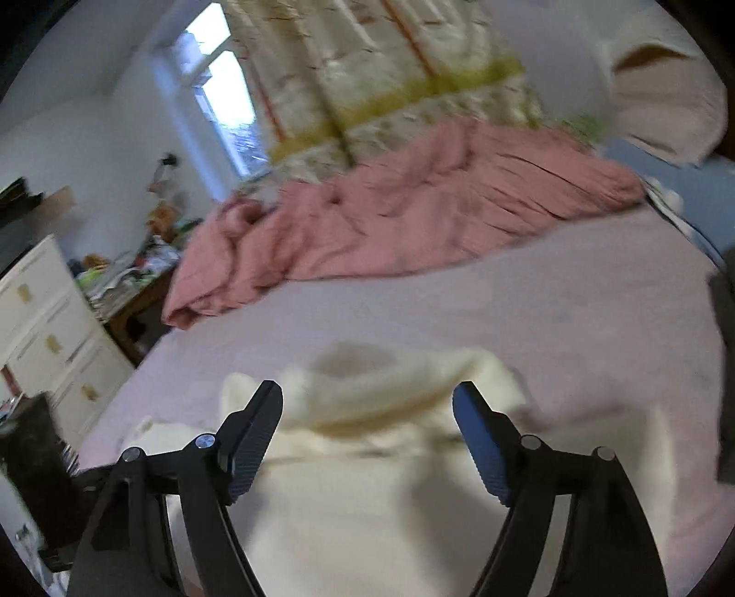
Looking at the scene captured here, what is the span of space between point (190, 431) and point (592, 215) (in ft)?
2.371

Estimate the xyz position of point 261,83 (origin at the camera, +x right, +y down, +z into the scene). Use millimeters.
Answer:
(-463, -999, 880)

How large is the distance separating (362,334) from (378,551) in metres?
0.307

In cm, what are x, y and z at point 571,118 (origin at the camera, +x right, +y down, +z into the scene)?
(85.4, -80.0, 72.7)

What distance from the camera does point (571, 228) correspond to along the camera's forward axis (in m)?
0.364

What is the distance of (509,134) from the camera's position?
0.553m

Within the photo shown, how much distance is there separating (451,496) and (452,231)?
397 mm

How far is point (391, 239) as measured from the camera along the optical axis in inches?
20.34

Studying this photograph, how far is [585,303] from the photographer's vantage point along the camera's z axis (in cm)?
25.3

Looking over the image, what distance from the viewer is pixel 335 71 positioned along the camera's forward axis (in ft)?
2.719

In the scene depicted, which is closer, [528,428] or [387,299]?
[528,428]

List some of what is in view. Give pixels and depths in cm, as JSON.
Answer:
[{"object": "cluttered desk", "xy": [133, 276], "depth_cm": 119.5}]

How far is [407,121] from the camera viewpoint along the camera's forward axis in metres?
0.883

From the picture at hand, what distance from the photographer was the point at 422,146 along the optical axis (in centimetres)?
61.0

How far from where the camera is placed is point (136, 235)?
4.859 feet

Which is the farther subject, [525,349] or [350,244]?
[350,244]

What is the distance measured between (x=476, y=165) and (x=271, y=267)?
561 mm

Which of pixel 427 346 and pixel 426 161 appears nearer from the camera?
pixel 427 346
